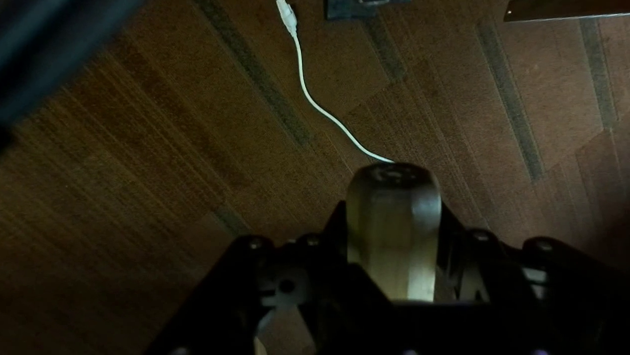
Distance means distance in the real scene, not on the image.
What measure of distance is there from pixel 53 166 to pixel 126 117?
0.670ft

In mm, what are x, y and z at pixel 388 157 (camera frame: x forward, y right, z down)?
(1102, 221, -62)

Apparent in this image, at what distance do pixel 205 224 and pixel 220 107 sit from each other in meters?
0.326

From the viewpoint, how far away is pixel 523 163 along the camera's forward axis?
125.7 centimetres

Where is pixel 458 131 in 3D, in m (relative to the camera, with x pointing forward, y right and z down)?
(1.140, 0.448, -0.143)

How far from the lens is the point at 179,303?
3.529 ft

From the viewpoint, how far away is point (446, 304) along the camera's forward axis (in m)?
0.096

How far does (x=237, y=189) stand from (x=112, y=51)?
435 mm

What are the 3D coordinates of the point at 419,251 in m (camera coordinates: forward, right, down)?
(0.130, 0.037, 0.026)

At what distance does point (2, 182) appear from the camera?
84.7 cm

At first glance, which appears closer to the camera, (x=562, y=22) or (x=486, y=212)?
(x=562, y=22)

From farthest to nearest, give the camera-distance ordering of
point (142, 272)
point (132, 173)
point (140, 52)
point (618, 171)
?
point (618, 171) → point (142, 272) → point (132, 173) → point (140, 52)

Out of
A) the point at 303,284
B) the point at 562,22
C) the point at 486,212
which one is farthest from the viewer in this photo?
the point at 486,212

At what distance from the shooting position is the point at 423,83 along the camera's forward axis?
1.050 meters

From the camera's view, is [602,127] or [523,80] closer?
[523,80]

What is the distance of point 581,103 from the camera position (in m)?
1.233

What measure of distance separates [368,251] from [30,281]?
1.127 metres

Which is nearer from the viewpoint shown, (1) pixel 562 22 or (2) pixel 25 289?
(2) pixel 25 289

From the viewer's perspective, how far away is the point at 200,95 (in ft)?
2.952

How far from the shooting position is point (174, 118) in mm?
901

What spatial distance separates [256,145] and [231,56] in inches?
9.03

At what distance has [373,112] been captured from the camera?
1.039m

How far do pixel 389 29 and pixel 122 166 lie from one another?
0.766 meters
